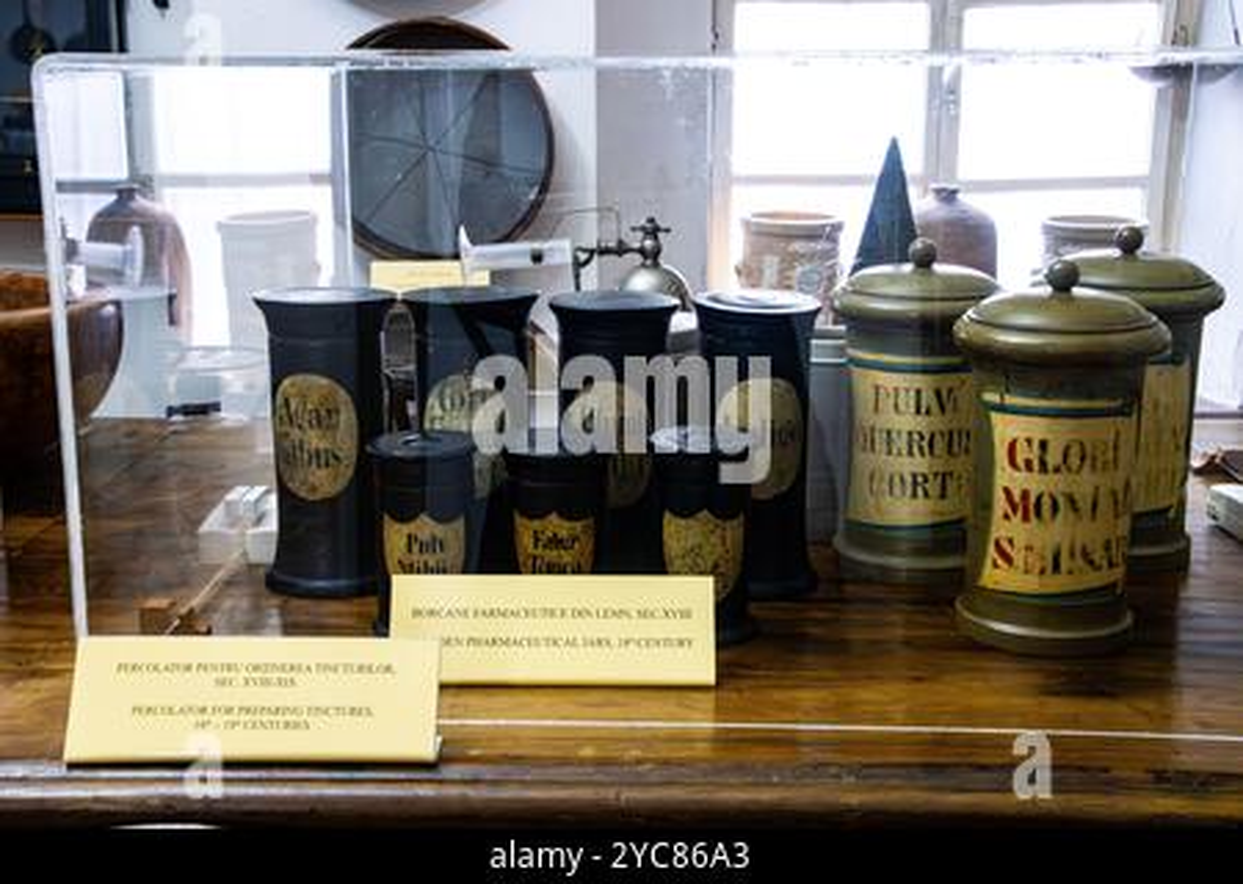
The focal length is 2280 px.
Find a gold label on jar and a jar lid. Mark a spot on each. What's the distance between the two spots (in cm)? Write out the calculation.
Gold label on jar: at (1059, 498), depth ≈ 125.1 cm
Jar lid: at (1062, 324), depth ≈ 123.1 cm
Difference in the image plane ≈ 9.4 cm
Depth difference = 125.1 - 123.1 = 2.0 cm
Straight-line distance = √(difference in the image plane² + depth difference²) = √(9.4² + 2.0²) = 9.6 cm
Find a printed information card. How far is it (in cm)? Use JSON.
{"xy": [252, 700], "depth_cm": 116.1}
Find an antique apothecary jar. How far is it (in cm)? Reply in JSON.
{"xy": [1053, 465], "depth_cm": 124.8}
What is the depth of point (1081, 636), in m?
1.277
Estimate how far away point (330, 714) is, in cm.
115.4
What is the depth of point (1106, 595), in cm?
127.8
